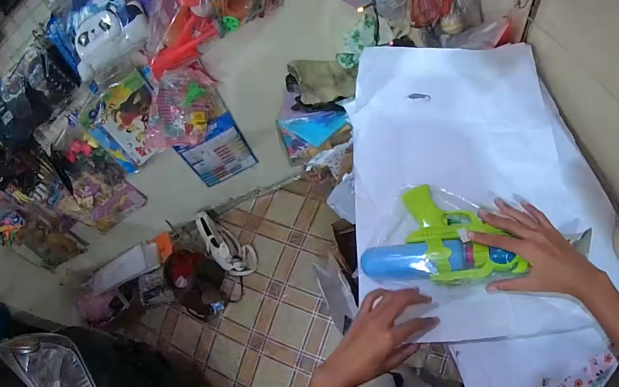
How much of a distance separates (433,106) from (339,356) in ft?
1.361

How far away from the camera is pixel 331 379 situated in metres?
0.370

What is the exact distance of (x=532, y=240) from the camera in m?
0.363

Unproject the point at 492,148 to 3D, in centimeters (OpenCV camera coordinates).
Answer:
(28.4, -7.7, 50.6)

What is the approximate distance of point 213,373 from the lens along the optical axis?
57.67 inches

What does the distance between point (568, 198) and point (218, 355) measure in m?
1.533

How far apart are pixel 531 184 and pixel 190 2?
766 millimetres

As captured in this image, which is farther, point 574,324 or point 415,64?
point 415,64

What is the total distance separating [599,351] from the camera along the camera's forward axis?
326mm

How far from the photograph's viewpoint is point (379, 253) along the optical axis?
47.8 centimetres

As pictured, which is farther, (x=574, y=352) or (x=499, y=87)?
(x=499, y=87)

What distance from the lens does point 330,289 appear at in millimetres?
1329

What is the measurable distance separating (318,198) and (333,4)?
90.5cm

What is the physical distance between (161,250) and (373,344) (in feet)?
5.102

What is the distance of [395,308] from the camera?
0.383m

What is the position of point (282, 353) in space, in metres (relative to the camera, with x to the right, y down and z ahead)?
(-0.147, 0.666, 1.414)

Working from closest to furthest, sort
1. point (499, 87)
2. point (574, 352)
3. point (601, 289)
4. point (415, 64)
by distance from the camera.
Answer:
1. point (601, 289)
2. point (574, 352)
3. point (499, 87)
4. point (415, 64)

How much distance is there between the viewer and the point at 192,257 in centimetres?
154.8

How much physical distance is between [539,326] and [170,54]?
38.62 inches

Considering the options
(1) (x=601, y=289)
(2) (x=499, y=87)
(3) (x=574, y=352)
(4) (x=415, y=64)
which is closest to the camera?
(1) (x=601, y=289)

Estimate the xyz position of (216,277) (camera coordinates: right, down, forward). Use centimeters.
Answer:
(-44.7, 36.4, 156.9)

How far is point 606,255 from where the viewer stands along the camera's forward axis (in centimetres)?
37.6

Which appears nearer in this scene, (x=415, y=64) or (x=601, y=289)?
(x=601, y=289)
